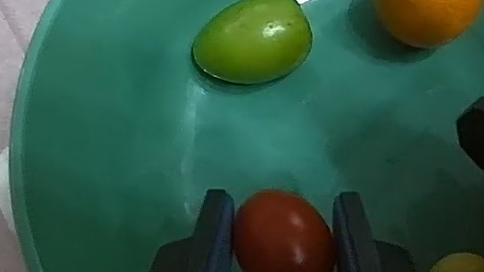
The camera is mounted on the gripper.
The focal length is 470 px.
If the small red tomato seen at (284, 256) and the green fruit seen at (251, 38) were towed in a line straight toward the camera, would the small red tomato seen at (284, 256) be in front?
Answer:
yes
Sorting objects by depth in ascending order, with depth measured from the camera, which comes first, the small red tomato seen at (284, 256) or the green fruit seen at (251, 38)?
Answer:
the small red tomato
